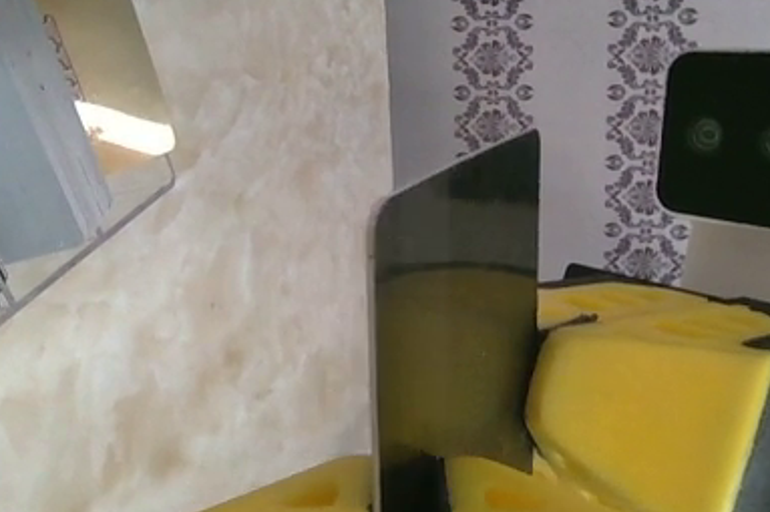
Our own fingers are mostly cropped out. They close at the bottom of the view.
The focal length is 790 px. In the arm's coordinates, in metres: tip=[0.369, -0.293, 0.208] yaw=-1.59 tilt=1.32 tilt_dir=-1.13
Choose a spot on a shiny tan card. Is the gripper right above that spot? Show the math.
Shiny tan card: pixel (109, 41)
Where the gripper would land: left of the picture
Gap right in the picture ≈ 0.105 m
Gap up in the picture ≈ 0.079 m
Picture right, in the arm's axes = (cos(yaw), sin(yaw)) = (cos(-1.59), sin(-1.59)) = (-0.019, -1.000)
Picture up, in the arm's axes = (-sin(yaw), cos(yaw)) = (1.000, -0.019)
Move = gap right · picture right + gap up · picture up = 0.105 · (-0.019, -1.000) + 0.079 · (1.000, -0.019) = (0.077, -0.107) m
Target = tip + move = (0.369, -0.293) + (0.077, -0.107) = (0.446, -0.400) m
Distance to move = √(0.077² + (-0.107)²) = 0.132 m
Lined up (within 0.02 m)? 0.132 ≥ 0.02, so no
